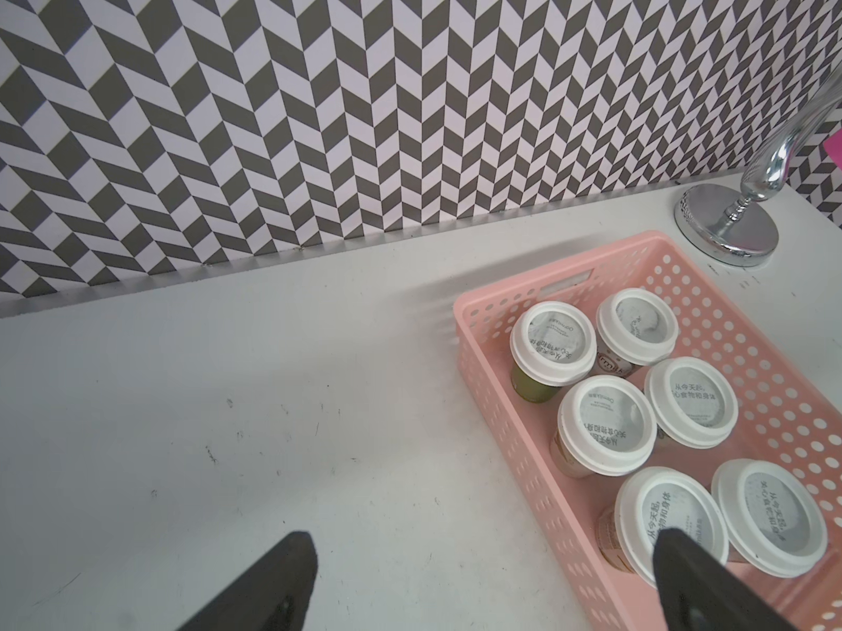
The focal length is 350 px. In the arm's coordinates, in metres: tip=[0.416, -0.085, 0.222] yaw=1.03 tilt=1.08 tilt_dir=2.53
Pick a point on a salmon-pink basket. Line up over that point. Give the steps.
Salmon-pink basket: at (792, 430)
Where the gripper would land: (429, 576)
Error right in the image ≈ 0.319 m
Error up in the image ≈ 0.103 m
Image right, in the arm's axes = (cos(yaw), sin(yaw)) = (cos(1.03), sin(1.03)) = (0.515, 0.857)
Image up, in the arm's axes = (-sin(yaw), cos(yaw)) = (-0.857, 0.515)
Move = error right × image right + error up × image up = 0.319 × (0.515, 0.857) + 0.103 × (-0.857, 0.515) = (0.076, 0.326) m
New position = tip + move = (0.416, -0.085) + (0.076, 0.326) = (0.492, 0.241) m
Distance to move = √(0.076² + 0.326²) = 0.335 m
Lined up before moving (within 0.02 m)? 0.335 ≥ 0.02, so no
